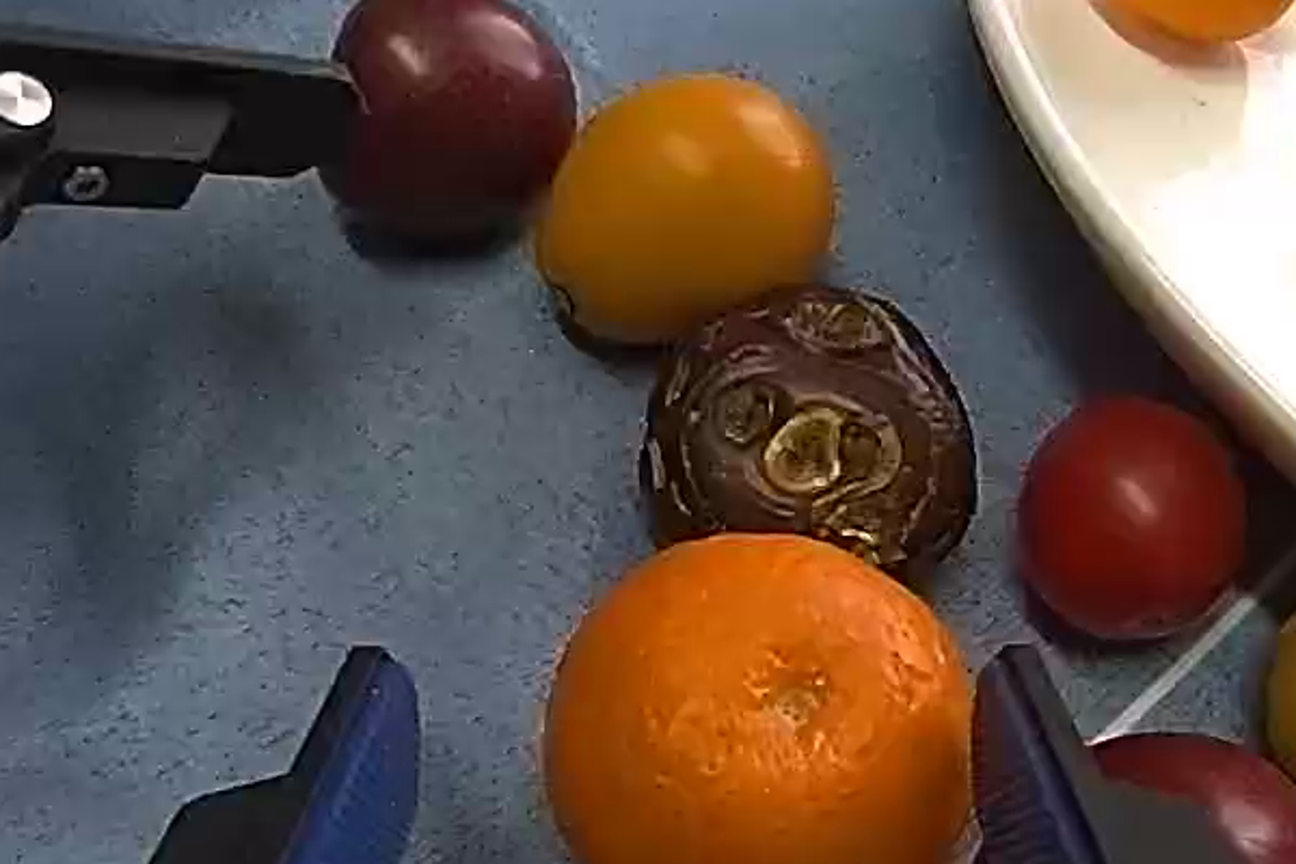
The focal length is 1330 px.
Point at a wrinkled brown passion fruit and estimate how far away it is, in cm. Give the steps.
Location: (813, 433)
Endpoints: (649, 395), (977, 453)
Span in pixels = √((977 - 649)² + (453 - 395)²) = 333 px
True span ≈ 4.1 cm
Distance = focal length × true span / span in pixels = 1330 × 4.1 / 333 = 16.4 cm
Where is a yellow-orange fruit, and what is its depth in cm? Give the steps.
Location: (683, 206)
Endpoints: (539, 264), (822, 141)
Span in pixels = √((822 - 539)² + (264 - 141)²) = 309 px
True span ≈ 4.1 cm
Distance = focal length × true span / span in pixels = 1330 × 4.1 / 309 = 17.6 cm
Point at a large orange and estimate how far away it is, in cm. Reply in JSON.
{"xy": [763, 746], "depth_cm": 11.9}
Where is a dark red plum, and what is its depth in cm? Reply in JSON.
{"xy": [456, 109], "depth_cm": 17.7}
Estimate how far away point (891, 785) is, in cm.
11.9
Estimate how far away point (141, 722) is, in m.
0.147
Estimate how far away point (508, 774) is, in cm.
14.7
